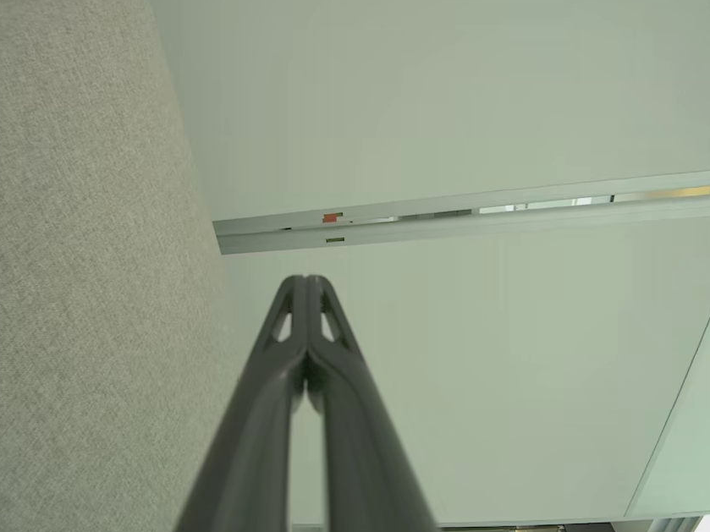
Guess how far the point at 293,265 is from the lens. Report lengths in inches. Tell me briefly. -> Roughly 32.0 inches from the viewpoint.
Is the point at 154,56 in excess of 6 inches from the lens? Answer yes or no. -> yes
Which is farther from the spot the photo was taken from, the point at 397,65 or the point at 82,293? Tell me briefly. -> Probably the point at 397,65.
